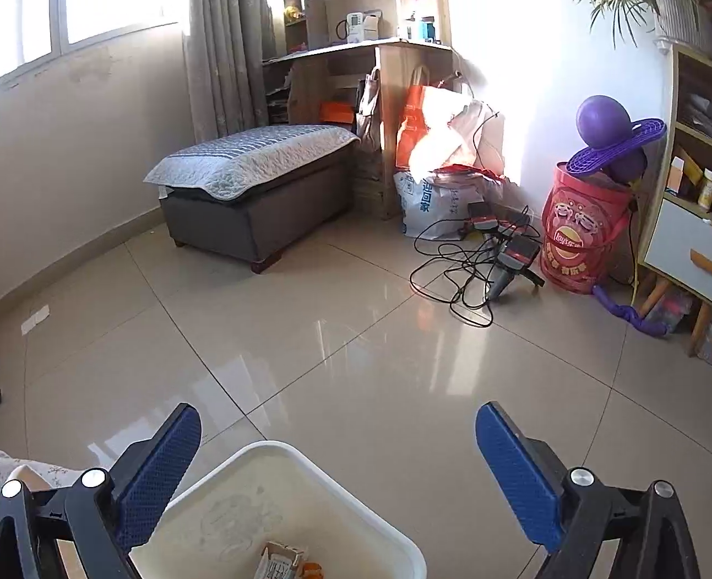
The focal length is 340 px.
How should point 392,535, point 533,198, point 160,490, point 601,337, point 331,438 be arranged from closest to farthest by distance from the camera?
point 160,490, point 392,535, point 331,438, point 601,337, point 533,198

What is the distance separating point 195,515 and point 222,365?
51.5 centimetres

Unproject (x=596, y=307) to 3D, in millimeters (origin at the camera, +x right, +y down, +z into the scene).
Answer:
(723, 39, 836)

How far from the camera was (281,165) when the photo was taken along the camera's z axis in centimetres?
96.3

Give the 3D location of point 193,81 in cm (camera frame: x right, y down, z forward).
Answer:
(-70.4, -94.4, 118.3)

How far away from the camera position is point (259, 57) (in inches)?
51.83

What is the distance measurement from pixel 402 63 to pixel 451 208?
57.7 cm

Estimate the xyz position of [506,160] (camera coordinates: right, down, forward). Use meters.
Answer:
(0.565, -0.487, 1.120)

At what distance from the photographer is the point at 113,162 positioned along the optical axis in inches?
49.11

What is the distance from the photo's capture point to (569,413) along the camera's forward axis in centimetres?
57.2

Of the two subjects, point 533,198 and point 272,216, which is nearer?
point 272,216

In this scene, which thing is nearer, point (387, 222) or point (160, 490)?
point (160, 490)

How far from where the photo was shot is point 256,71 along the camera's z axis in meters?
1.344

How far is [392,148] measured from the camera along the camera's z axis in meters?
1.177

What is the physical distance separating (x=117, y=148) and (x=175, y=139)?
0.314 meters

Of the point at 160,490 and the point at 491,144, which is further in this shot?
the point at 491,144

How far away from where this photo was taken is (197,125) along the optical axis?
4.276 feet

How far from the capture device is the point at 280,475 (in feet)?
1.051

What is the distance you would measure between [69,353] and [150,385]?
42.8cm

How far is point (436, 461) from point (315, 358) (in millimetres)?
354

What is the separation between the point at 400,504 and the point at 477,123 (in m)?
1.141

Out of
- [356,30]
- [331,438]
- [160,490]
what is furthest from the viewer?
[356,30]

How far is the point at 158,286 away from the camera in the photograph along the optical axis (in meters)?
1.050
